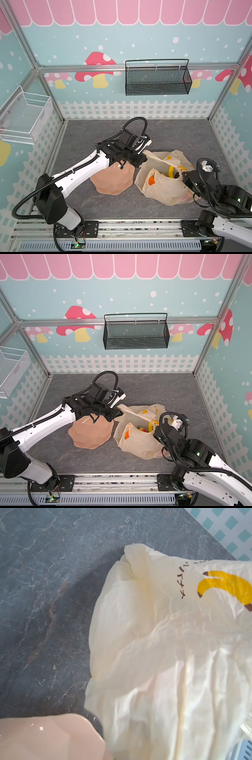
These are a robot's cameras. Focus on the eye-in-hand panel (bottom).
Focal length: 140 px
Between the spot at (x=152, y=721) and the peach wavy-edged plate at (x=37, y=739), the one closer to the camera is the spot at (x=152, y=721).
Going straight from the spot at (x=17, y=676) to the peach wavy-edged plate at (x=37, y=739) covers 101 mm.
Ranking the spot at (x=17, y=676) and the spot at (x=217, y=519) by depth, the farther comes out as the spot at (x=217, y=519).
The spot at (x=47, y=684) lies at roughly 269 mm from the camera.
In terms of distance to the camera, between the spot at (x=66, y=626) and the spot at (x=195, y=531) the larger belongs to the spot at (x=195, y=531).
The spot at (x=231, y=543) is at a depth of 455 mm.
